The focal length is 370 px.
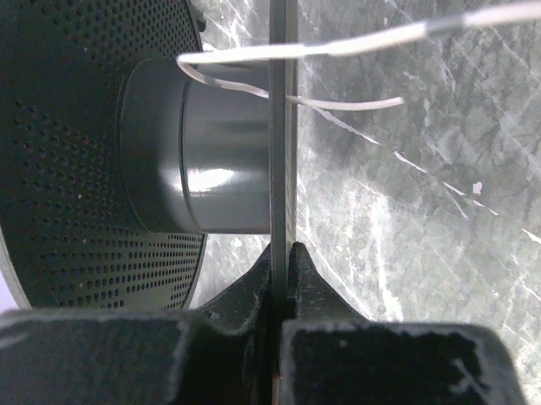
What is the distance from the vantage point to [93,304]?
0.127 m

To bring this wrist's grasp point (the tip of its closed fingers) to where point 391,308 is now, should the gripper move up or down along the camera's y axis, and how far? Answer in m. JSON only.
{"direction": "down", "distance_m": 0.072}

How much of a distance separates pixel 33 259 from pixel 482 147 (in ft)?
0.786

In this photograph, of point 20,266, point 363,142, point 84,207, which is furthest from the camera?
point 363,142

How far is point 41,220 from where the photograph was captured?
101 millimetres

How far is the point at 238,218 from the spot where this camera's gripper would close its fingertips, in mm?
24

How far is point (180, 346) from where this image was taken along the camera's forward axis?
0.033 metres

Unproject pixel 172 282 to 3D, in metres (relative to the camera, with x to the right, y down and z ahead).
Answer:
(-0.050, 0.041, 0.191)

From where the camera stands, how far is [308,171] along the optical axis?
32.5cm

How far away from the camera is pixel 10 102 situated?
0.089 m

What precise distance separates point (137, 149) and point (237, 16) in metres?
0.245

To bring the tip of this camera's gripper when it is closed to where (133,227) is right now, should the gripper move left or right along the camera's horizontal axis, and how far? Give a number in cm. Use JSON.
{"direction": "left", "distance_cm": 6.3}

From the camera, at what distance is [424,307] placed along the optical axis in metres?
0.280

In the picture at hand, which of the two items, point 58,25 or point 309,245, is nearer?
point 58,25

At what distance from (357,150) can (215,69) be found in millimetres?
166

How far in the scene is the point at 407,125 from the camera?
0.833 ft

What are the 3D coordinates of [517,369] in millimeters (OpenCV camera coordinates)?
(176, 119, 242)

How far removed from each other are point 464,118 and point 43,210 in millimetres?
232

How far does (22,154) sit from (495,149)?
240 millimetres

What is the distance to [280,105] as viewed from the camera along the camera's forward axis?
7.8 centimetres

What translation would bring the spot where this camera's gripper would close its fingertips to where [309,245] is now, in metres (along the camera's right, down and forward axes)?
(0.030, 0.022, 0.196)

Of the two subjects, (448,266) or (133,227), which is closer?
(133,227)

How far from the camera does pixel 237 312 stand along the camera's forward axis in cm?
7.9

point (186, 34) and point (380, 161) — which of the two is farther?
point (380, 161)

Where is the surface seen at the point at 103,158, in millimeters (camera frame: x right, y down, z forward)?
(-56, -15, 130)

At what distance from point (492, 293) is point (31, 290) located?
26.3cm

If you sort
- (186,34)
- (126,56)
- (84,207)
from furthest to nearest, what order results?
(186,34)
(126,56)
(84,207)
